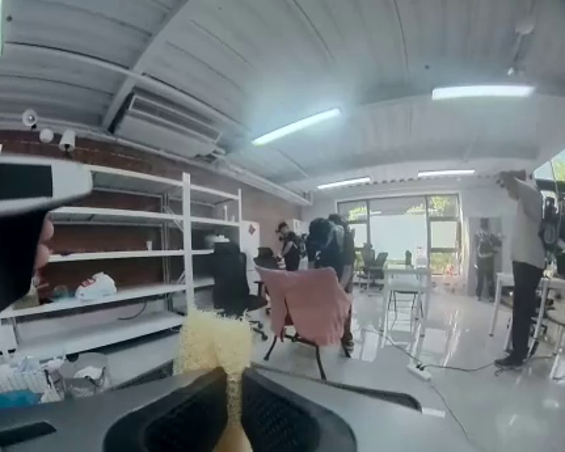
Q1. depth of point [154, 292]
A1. about 171 cm

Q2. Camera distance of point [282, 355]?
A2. about 169 cm

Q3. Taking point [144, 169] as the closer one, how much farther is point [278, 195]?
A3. about 294 cm

